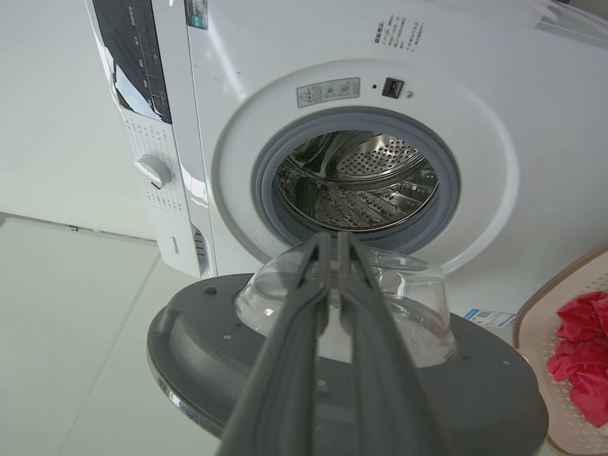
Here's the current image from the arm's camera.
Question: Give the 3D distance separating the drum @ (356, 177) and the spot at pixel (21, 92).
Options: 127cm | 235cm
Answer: 127cm

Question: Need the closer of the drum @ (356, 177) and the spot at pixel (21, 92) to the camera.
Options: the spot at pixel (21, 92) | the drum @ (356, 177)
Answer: the drum @ (356, 177)

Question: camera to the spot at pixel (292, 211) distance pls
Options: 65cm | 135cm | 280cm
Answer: 65cm

